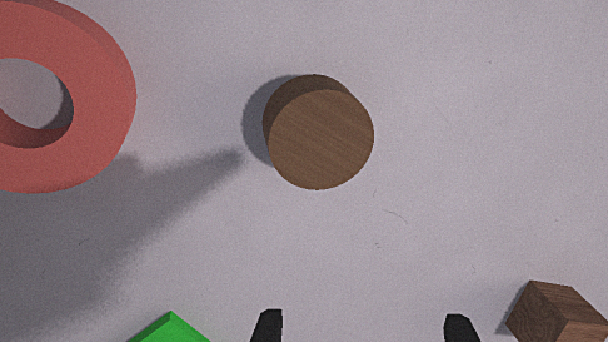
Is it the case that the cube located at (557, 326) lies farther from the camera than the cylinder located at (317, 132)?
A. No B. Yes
B

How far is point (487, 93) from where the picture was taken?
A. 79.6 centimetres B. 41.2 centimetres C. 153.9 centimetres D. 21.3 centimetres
D

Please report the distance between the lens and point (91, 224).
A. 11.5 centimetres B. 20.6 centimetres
B

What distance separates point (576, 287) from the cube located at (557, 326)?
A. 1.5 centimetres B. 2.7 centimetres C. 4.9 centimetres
C

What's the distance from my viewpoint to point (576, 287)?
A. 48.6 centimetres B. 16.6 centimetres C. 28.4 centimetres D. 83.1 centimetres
C

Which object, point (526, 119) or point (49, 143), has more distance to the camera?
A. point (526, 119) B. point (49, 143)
A

